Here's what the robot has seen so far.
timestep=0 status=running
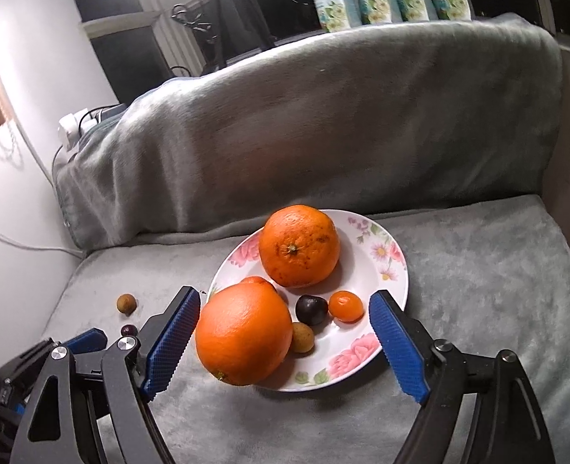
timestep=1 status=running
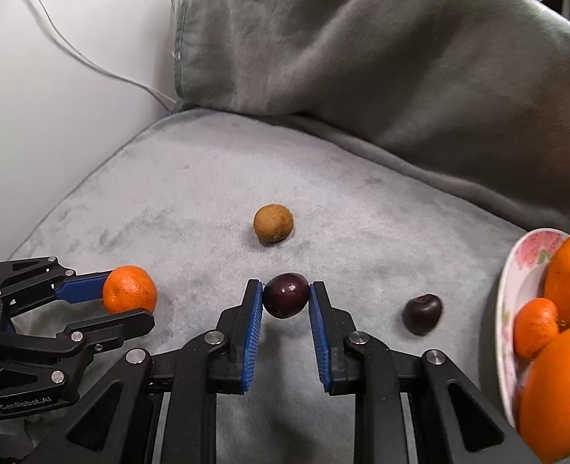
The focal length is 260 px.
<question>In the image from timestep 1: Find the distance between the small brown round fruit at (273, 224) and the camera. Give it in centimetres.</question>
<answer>That's 17.4 centimetres.</answer>
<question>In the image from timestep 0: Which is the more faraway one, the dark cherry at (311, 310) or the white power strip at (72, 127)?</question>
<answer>The white power strip lies farther out.</answer>
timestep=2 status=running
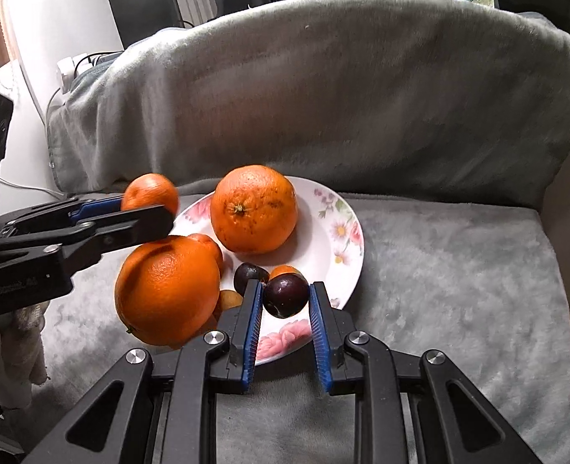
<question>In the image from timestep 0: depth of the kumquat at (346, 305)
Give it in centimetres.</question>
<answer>Depth: 18.9 centimetres.</answer>
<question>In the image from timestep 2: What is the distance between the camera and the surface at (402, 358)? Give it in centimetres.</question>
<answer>That's 7.3 centimetres.</answer>
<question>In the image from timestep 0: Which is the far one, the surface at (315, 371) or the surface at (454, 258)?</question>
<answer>It's the surface at (454, 258).</answer>
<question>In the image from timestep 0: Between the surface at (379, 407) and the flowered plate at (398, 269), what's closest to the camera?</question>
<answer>The surface at (379, 407), by the look of it.</answer>
